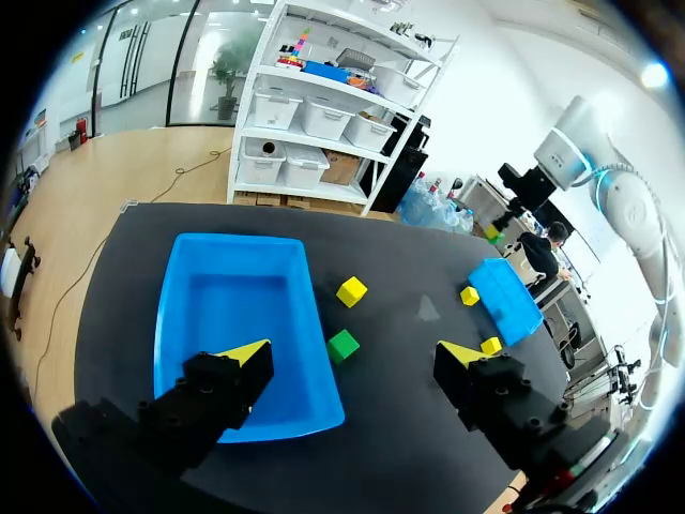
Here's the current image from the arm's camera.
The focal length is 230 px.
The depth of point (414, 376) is 300 millimetres.
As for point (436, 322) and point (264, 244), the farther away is point (436, 322).
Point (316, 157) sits 1482 millimetres from the camera.
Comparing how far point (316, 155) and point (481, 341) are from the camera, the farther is point (316, 155).
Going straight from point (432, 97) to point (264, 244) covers 2295 millimetres.
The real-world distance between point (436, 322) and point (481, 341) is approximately 132 millimetres.
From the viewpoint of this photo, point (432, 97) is 1674 millimetres away.
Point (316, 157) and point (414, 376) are 1538 millimetres apart.
